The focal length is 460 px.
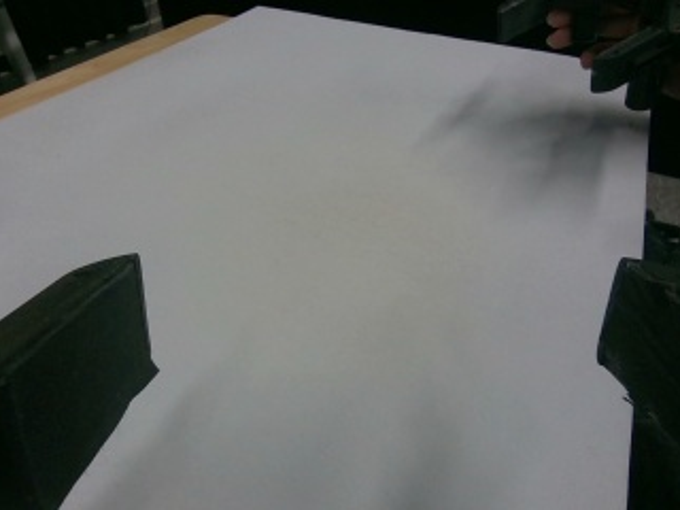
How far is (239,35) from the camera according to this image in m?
0.555

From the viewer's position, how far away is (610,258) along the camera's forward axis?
281 millimetres

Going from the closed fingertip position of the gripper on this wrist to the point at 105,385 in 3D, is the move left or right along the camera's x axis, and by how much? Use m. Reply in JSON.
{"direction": "left", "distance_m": 0.047}

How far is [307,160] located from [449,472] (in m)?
0.243

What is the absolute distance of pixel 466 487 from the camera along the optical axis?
182 mm

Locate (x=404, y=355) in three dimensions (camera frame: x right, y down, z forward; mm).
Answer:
(31, 49, 226)

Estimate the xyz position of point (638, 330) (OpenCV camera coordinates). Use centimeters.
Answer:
(5.1, 1.3, 8.0)

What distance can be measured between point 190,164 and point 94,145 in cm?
8.7

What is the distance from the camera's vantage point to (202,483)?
0.179m

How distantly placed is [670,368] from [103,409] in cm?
9.3

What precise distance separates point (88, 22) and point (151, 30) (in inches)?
11.45

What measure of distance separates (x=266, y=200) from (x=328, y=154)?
0.246 ft

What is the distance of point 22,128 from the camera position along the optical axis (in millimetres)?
383

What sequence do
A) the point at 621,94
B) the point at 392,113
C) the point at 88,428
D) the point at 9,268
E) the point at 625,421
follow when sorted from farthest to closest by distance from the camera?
the point at 621,94
the point at 392,113
the point at 9,268
the point at 625,421
the point at 88,428

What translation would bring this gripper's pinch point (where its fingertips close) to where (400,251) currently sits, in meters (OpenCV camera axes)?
(0.030, -0.009, 0.168)

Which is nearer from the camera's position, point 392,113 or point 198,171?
point 198,171

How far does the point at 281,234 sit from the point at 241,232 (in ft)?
0.085

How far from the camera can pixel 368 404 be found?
0.677ft

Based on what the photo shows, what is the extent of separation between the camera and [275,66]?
0.486m

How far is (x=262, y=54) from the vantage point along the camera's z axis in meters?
0.512

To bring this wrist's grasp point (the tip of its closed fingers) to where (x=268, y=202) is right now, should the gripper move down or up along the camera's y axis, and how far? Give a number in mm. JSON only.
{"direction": "up", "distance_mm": 43}

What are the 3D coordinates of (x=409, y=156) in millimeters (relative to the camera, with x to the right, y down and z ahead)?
(54, -77, 362)

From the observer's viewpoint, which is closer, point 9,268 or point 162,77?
point 9,268

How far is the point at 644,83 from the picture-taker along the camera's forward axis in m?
0.356

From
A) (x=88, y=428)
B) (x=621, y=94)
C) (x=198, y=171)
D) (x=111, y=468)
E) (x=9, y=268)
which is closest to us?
(x=88, y=428)

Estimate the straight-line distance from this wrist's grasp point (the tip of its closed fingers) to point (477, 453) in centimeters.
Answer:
11.9
